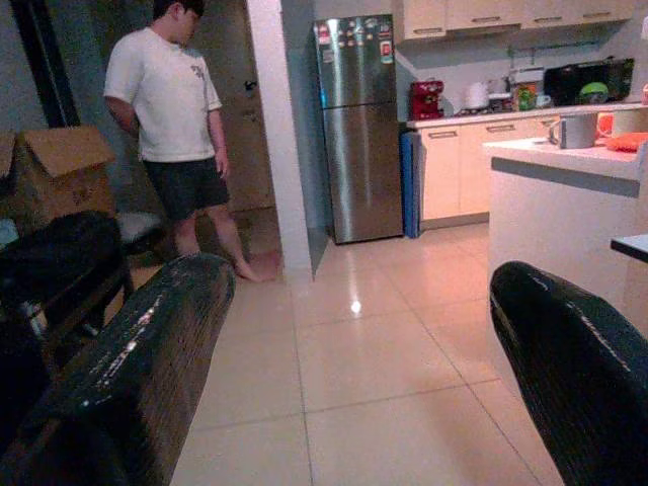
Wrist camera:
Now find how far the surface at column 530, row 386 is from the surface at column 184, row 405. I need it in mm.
68 mm
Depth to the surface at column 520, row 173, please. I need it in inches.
40.4 in
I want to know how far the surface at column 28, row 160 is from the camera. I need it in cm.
122.4 cm
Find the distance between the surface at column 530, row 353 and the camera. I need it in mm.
85 mm
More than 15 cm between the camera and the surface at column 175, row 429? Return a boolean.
False
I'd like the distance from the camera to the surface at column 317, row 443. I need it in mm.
1126 mm
